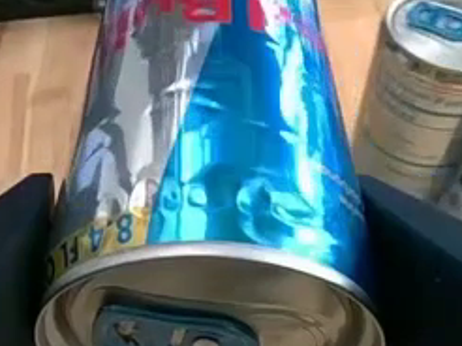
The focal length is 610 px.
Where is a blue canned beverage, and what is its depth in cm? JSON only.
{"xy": [209, 326], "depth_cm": 8.6}
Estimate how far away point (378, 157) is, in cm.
27.3
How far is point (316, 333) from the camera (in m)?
0.087
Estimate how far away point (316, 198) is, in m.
0.082
